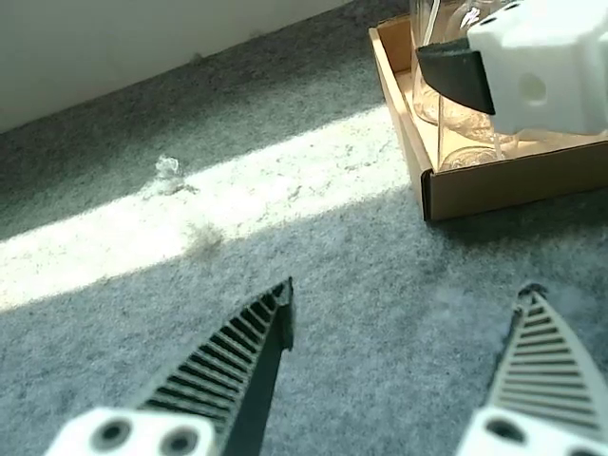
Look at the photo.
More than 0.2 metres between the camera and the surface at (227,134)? Yes
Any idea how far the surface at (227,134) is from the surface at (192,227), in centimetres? ~9.2 centimetres
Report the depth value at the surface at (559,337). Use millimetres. ~95 millimetres
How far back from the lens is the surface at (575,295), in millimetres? ~199 millimetres
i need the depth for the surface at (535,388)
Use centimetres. ~8.2 centimetres
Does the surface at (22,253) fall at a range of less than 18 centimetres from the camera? No
